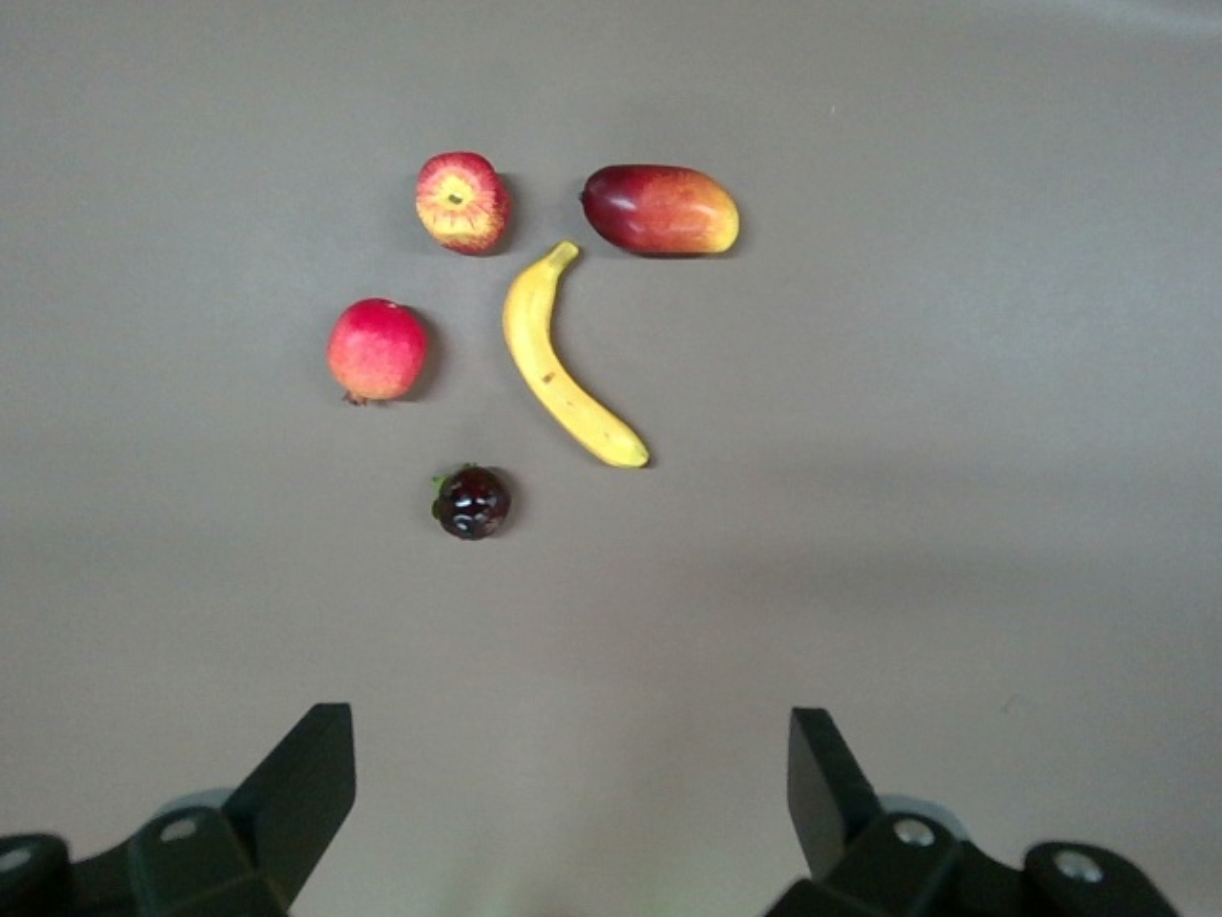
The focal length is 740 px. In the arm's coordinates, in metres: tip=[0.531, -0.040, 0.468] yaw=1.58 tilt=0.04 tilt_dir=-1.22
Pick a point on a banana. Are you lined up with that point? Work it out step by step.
Banana: pixel (596, 428)
Going straight down, the gripper lands at: (629, 481)
Error right in the picture ≈ -0.024 m
Error up in the picture ≈ 0.048 m
Picture right, in the arm's axes = (cos(yaw), sin(yaw)) = (cos(1.58), sin(1.58)) = (-0.009, 1.000)
Picture up, in the arm's axes = (-sin(yaw), cos(yaw)) = (-1.000, -0.009)
Move = error right × picture right + error up × picture up = -0.024 × (-0.009, 1.000) + 0.048 × (-1.000, -0.009) = (-0.048, -0.024) m
Goal = tip + move = (0.531, -0.040) + (-0.048, -0.024) = (0.483, -0.064) m
Distance to move = √((-0.048)² + (-0.024)²) = 0.054 m
Lined up (within 0.02 m)? 0.054 ≥ 0.02, so no
